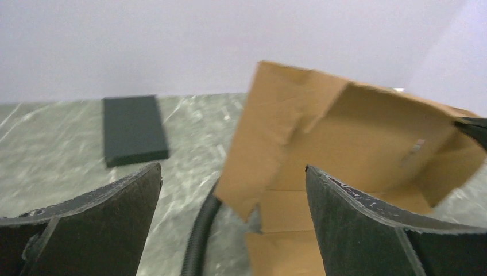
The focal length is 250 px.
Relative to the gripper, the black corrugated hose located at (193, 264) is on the left.
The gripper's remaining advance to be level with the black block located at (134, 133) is 8 inches.
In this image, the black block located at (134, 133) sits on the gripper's left.
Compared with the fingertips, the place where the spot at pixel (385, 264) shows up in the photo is lower.
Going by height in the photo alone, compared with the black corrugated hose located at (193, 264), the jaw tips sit higher.
